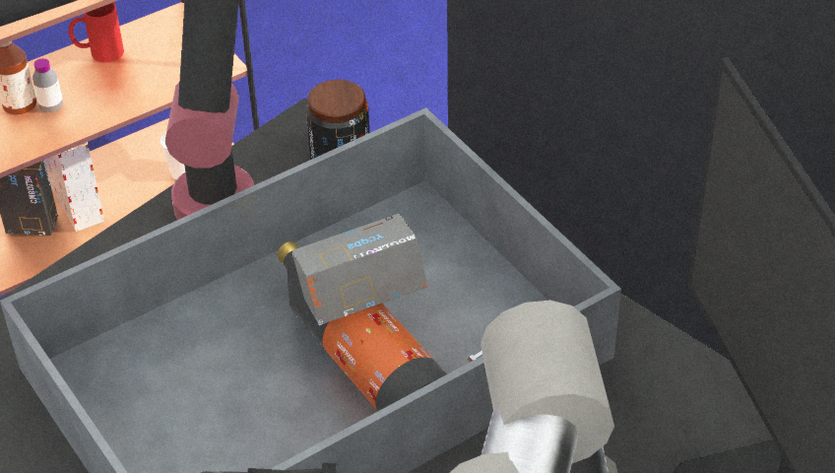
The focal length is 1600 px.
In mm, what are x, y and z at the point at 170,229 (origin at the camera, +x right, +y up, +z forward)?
(-299, 9, 1937)

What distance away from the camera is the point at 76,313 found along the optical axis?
1.929 metres

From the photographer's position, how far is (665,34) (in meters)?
2.173

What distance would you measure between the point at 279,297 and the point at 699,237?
21.45 inches

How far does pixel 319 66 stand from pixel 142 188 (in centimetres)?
56.3

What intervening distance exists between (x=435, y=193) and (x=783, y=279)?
2.180 ft

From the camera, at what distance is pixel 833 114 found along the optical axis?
203.5 cm

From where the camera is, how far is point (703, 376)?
191.2 centimetres

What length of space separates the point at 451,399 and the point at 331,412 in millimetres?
172

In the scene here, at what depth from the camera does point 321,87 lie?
2.141 metres

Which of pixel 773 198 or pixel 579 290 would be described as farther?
pixel 579 290

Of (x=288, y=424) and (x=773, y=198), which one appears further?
(x=288, y=424)

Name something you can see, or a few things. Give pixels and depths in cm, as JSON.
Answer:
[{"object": "box", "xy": [359, 268], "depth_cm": 183.7}]

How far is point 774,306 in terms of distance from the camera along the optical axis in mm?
1617

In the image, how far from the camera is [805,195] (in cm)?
149.0

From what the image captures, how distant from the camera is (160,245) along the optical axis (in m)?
1.944

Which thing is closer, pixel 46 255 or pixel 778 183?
pixel 778 183

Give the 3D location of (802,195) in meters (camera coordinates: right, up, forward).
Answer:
(0.361, 0.038, 1.496)
